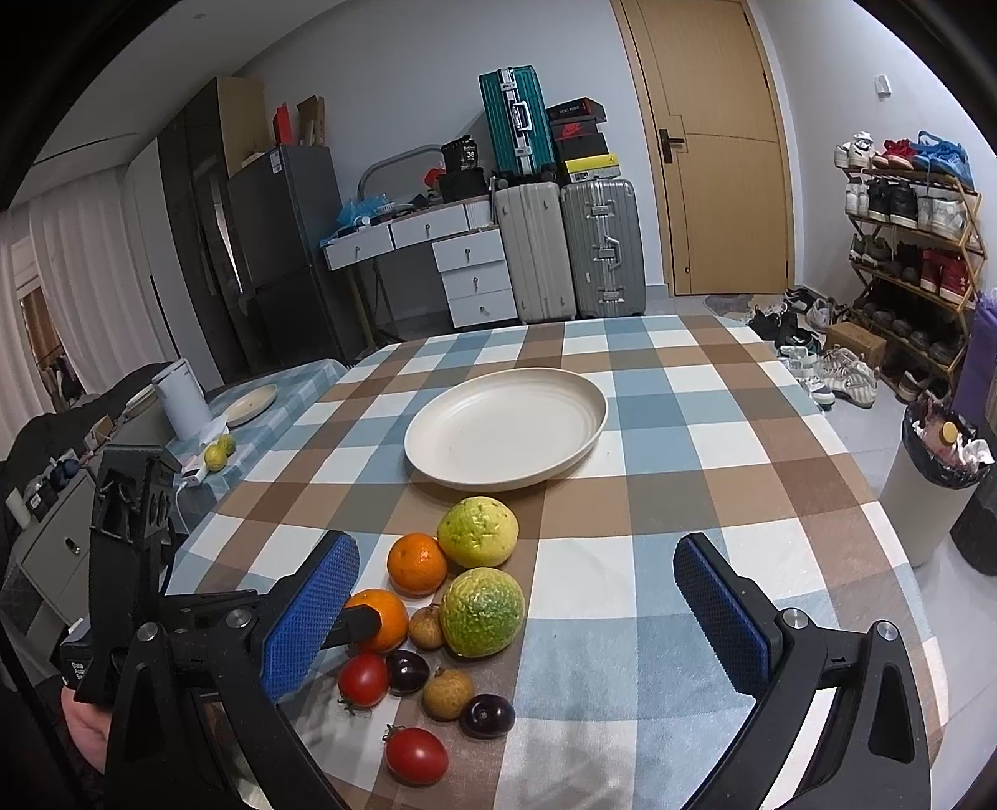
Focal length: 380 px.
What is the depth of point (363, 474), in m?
0.373
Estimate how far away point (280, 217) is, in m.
1.597
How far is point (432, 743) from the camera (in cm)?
13.5
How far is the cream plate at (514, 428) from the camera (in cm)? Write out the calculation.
Real size ≈ 19.3 cm
Edge pixels: (406, 455), (606, 405)
Apparent size = √((606 − 406)² + (455 − 405)²) = 206 px
Distance = focal length × real size ÷ apparent size = 380 × 19.3 ÷ 206 = 35.6 cm
